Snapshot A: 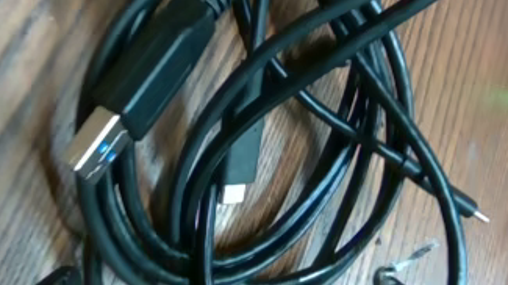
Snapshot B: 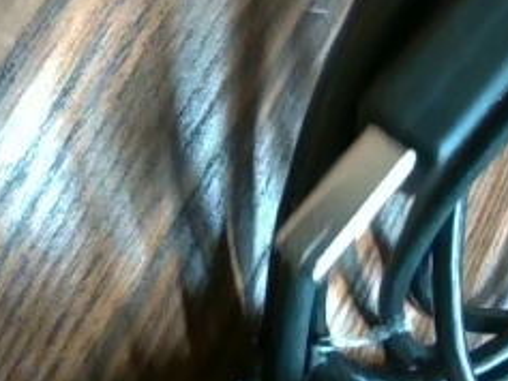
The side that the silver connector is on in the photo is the right.
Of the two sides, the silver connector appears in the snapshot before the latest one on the left.
